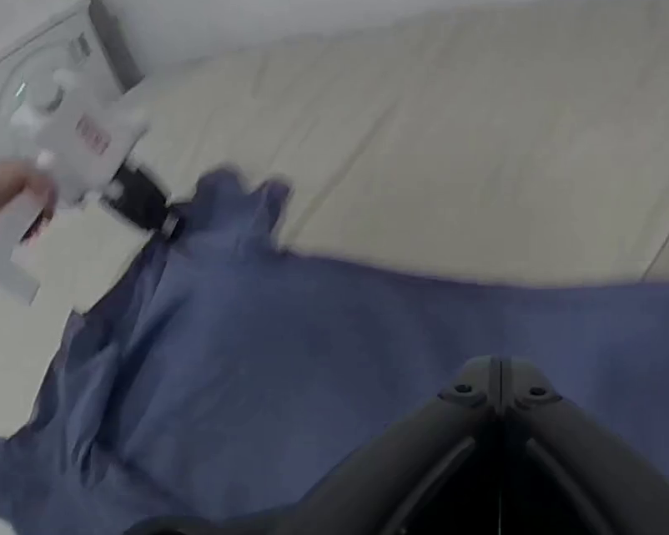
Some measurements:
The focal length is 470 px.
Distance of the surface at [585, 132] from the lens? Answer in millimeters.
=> ~408mm.
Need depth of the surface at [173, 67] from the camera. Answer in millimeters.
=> ~1394mm.
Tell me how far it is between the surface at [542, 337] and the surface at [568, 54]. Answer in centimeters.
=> ~45.8cm.
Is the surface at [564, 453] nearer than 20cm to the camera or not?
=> Yes.
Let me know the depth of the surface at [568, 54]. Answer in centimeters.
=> ~54.2cm.
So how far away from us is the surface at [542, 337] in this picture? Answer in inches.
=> ~11.5in.
